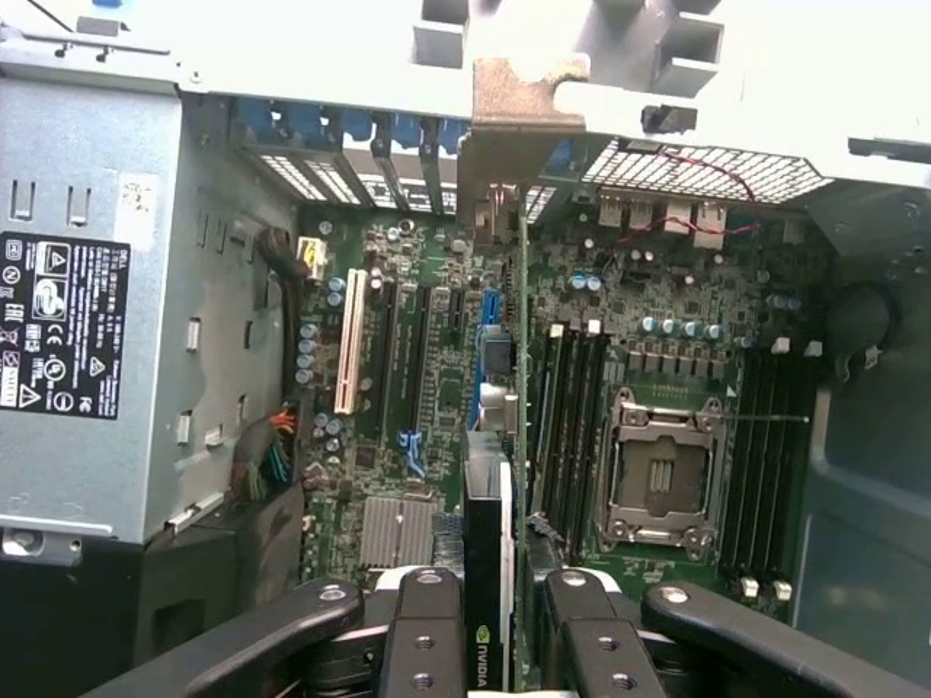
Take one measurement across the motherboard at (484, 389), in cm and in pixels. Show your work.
Physical span ≈ 31.7 cm
Opposite edges: (296, 375), (809, 415)
Apparent span = sqrt((809 - 296)^2 + (415 - 375)^2) = 515 px
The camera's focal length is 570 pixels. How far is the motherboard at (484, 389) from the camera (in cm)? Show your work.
Distance from the camera = focal length * physical span / apparent span = 570 * 31.7 / 515 = 35.1 cm
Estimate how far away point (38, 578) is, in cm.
20.7
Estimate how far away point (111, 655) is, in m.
0.207
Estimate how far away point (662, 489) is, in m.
0.353
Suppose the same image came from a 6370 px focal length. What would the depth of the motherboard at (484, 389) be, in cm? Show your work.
Distance from the camera = focal length * physical span / apparent span = 6370 * 31.7 / 515 = 392.1 cm
